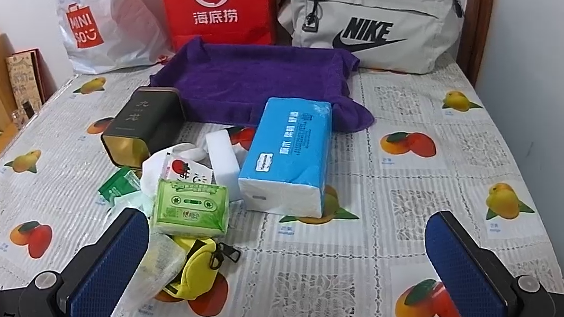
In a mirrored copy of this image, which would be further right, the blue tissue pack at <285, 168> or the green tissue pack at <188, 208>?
the green tissue pack
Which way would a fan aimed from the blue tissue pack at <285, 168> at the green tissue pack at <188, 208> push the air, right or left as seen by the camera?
left
